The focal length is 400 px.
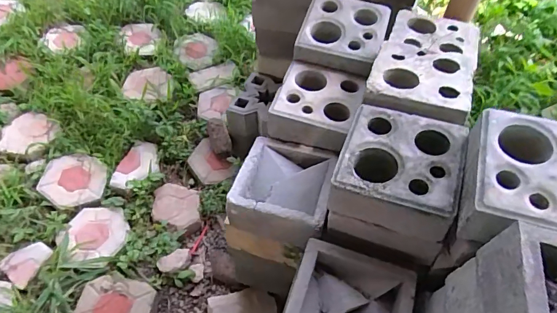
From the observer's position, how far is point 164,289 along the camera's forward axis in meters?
1.13

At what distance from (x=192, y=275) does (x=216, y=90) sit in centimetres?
73.1

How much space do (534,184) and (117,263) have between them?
40.34 inches

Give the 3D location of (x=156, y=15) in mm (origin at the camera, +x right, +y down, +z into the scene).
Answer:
(-518, -599, 1712)

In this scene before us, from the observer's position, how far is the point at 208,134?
1.40m

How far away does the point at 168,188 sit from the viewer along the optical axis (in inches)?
52.85

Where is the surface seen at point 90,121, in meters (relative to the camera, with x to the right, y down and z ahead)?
(-0.636, -0.120, 1.366)

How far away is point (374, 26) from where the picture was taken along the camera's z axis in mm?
1015

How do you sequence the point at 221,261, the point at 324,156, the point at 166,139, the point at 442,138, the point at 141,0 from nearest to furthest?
the point at 442,138 → the point at 324,156 → the point at 221,261 → the point at 166,139 → the point at 141,0

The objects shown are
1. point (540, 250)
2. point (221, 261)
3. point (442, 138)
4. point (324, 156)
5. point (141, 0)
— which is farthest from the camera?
point (141, 0)

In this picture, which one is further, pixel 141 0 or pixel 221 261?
pixel 141 0

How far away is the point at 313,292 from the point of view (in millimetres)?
714

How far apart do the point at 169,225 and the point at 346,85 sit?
0.67m

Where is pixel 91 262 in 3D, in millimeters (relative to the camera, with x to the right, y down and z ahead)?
(-523, 298, 1127)

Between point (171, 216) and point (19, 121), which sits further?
point (19, 121)

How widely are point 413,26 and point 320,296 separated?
0.74 metres

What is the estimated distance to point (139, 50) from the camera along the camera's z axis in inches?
63.69

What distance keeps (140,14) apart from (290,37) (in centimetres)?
81.4

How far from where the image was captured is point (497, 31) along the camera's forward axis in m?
1.81

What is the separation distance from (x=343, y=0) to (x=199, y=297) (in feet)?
2.97

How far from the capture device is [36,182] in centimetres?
129.4

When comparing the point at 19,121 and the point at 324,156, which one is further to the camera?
the point at 19,121

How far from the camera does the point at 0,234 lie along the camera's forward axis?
120.2 cm
